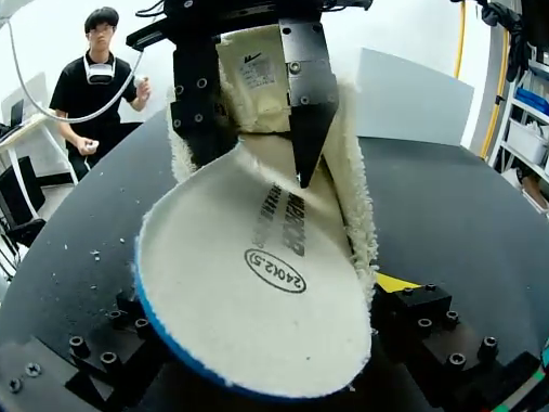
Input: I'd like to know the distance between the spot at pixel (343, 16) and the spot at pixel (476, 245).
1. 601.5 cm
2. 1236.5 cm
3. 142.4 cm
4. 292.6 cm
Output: 3
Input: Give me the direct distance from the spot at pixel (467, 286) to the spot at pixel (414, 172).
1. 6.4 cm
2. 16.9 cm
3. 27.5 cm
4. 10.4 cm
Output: 2
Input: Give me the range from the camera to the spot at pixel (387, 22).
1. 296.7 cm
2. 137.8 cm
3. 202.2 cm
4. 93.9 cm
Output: 4
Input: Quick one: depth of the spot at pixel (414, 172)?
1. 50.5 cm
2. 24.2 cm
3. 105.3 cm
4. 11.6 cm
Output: 2
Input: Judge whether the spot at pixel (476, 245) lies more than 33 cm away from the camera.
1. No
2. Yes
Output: 1
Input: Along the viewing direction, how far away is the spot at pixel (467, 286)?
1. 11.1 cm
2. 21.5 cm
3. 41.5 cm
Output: 1
